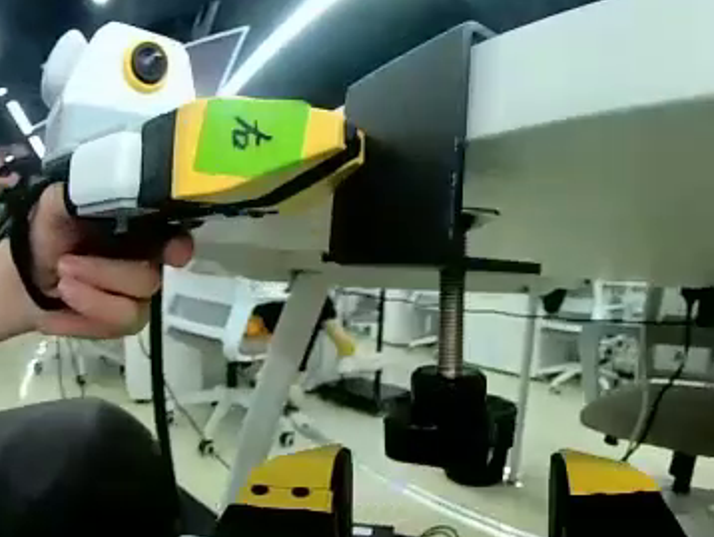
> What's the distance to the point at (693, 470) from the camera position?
69.7 cm
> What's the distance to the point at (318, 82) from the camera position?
450.4 cm
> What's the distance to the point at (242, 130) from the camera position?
9.8 cm
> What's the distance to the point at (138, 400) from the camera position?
185.6 cm
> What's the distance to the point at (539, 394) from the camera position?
237.4 cm
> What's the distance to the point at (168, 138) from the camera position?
10.4 cm
